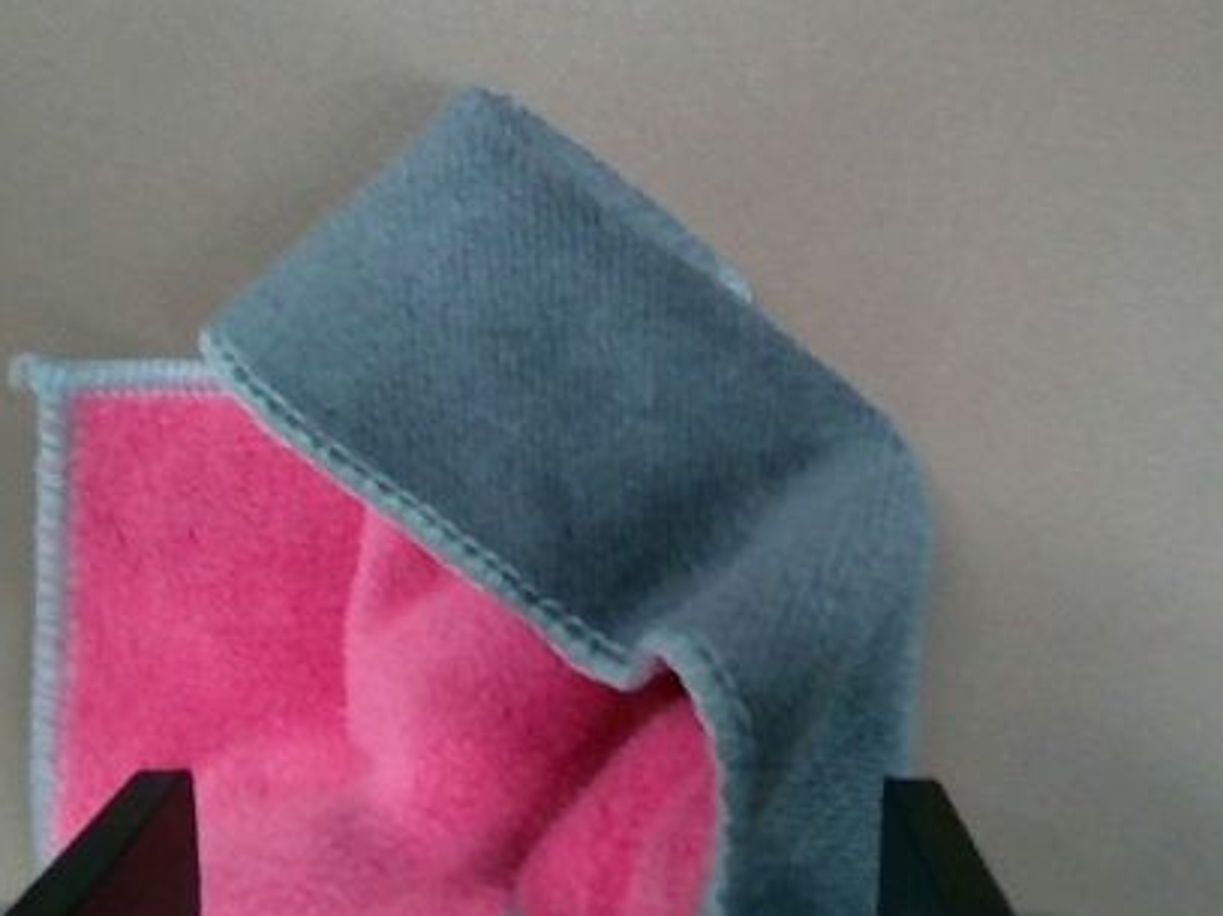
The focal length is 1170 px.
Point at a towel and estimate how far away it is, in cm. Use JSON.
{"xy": [503, 572], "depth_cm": 17.8}
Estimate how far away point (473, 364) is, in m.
0.175
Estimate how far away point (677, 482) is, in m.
0.180
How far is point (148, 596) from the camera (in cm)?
21.2
